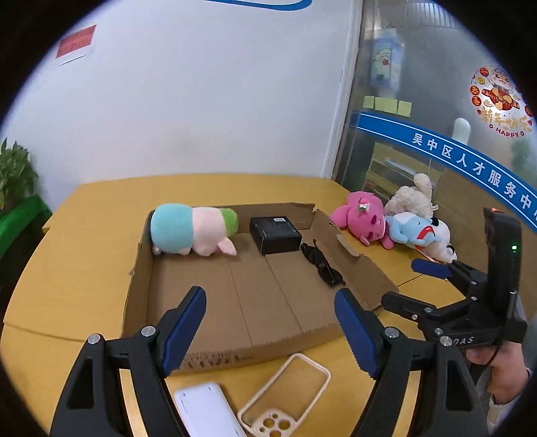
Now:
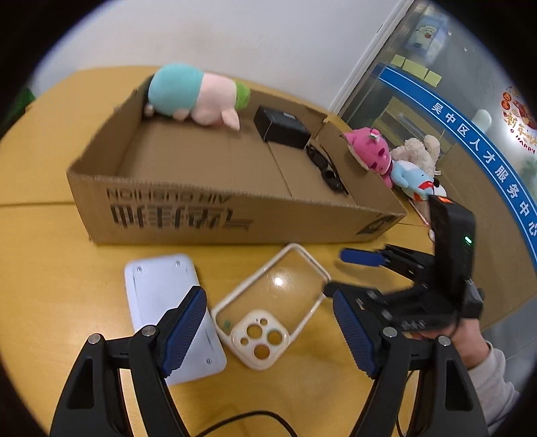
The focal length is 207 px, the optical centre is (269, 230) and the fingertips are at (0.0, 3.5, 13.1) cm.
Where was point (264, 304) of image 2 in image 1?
[275, 403]
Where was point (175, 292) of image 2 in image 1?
[211, 406]
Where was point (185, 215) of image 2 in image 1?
[207, 362]
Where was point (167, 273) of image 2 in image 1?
[203, 395]
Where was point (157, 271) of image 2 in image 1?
[196, 395]
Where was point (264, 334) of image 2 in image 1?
[276, 423]
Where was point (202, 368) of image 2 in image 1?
out of view
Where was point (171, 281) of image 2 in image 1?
[207, 400]
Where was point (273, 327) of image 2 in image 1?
[282, 418]
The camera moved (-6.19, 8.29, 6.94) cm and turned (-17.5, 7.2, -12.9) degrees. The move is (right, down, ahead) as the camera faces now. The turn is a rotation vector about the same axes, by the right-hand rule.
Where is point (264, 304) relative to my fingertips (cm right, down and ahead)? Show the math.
In image 1: (275, 403)
Lens distortion: too large to triangulate
Estimated depth ≈ 20.1 cm
Right of the camera ≈ -0.5 cm
Down from the camera ≈ 7.5 cm
From the fingertips = (right, down, depth) − fingertips = (-0.5, 7.5, 20.1) − (0.0, 3.5, 13.1) = (-0.5, 4.0, 7.0) cm
Between the fingers? no
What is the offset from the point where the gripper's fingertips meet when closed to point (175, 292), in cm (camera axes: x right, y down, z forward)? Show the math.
In image 1: (211, 406)
Lens distortion: too large to triangulate
Estimated depth ≈ 15.3 cm
Right of the camera ≈ -7.7 cm
Down from the camera ≈ 5.0 cm
From the fingertips = (right, down, depth) − fingertips = (-7.7, 5.0, 15.3) − (0.0, 3.5, 13.1) = (-7.7, 1.5, 2.2) cm
Between the fingers? no
